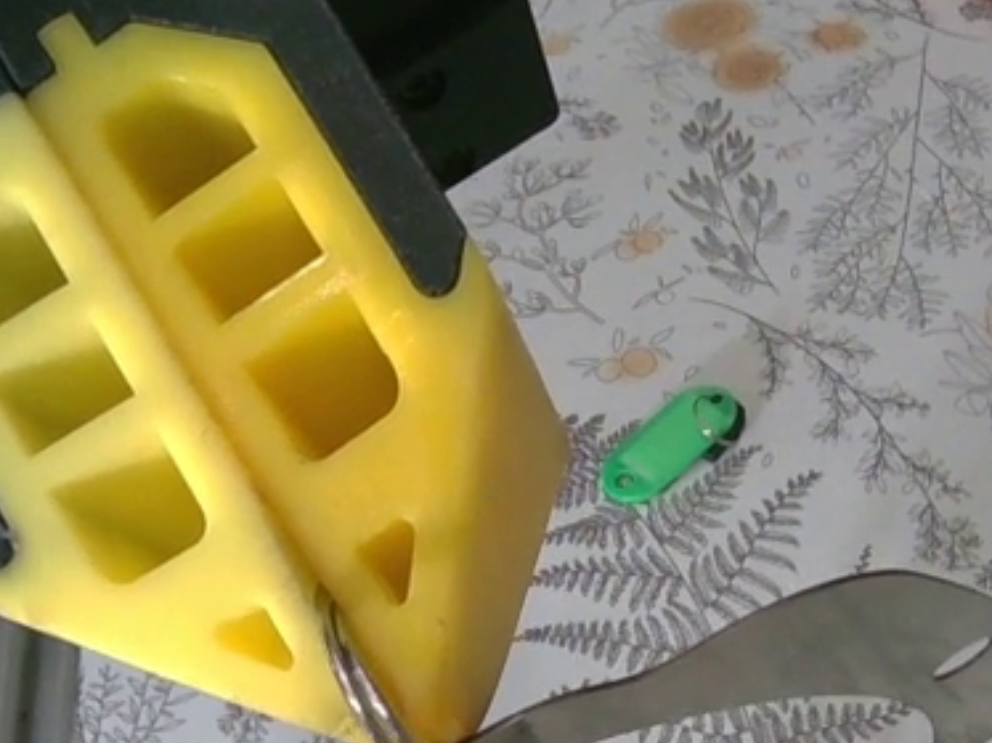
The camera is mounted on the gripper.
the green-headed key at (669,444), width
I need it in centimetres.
2.1 centimetres

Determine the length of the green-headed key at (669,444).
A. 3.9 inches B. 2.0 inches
B

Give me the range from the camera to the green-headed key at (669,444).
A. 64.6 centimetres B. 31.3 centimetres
B

